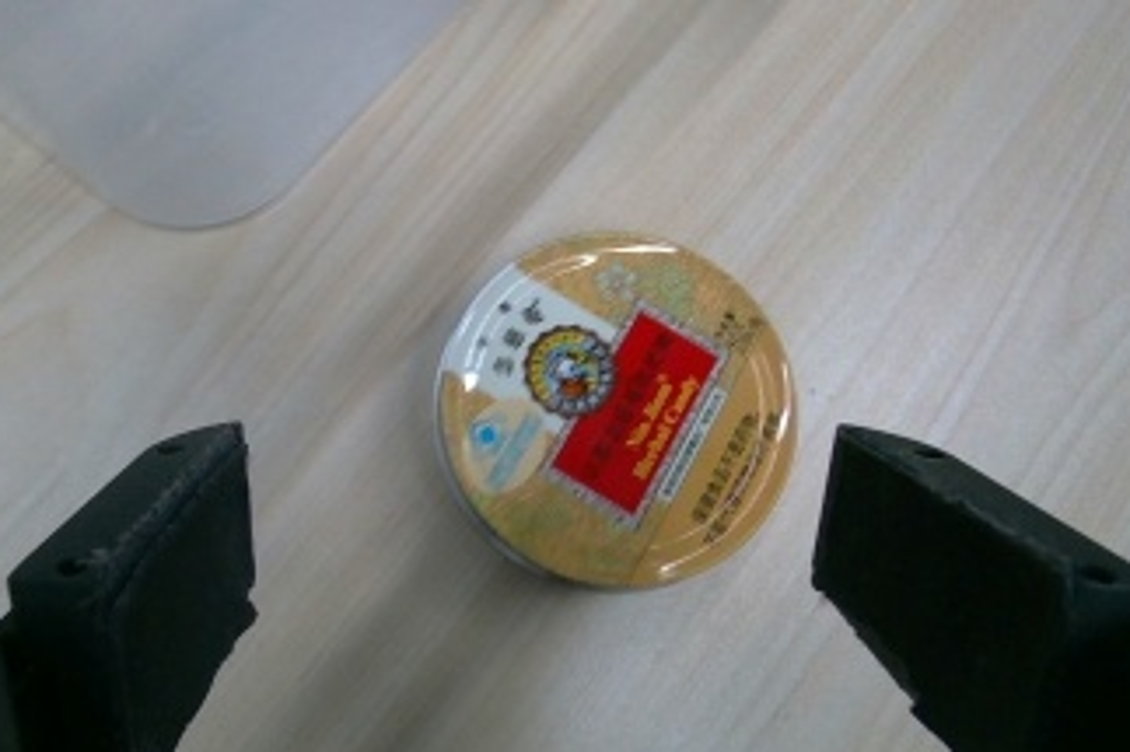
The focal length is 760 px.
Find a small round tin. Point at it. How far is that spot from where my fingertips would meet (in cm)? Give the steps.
Where the fingertips would meet: pixel (537, 463), depth ≈ 11.2 cm
Small round tin: pixel (620, 410), depth ≈ 14.4 cm
Ahead = object depth - fingertip depth = 14.4 - 11.2 = 3.2 cm
Right of the fingertips ≈ 1.9 cm
Down from the fingertips ≈ -0.8 cm
Distance = √(ahead² + right² + down²) = √(3.2² + 1.9² + (-0.8)²) = 3.8 cm
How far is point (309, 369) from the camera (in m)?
0.165
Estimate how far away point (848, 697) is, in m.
0.161
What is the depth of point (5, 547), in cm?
15.5
